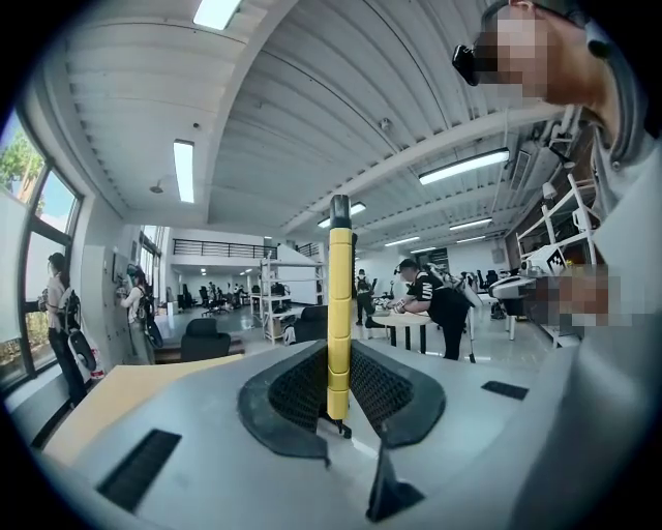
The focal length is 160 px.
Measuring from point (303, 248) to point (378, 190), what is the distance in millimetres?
3849

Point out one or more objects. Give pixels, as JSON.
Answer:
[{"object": "yellow utility knife", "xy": [340, 312]}]

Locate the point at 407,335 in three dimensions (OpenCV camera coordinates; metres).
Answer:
(1.118, 1.133, 2.236)

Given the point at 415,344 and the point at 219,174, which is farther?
the point at 415,344

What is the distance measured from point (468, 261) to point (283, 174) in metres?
6.009

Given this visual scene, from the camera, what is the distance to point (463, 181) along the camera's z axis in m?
2.273

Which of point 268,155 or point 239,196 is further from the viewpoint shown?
point 239,196

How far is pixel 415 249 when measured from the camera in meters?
4.971

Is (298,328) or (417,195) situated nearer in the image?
(298,328)

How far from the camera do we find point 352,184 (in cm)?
236.4

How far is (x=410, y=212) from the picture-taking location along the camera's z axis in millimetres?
3572

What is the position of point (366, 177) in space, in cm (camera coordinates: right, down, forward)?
(46.0, -129.5, 216.6)

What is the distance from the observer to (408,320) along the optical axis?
1.674m

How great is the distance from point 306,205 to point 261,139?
172.3cm

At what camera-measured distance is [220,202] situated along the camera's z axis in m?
2.478

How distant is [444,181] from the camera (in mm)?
2343

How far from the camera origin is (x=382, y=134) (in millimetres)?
1465

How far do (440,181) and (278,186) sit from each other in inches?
111.59
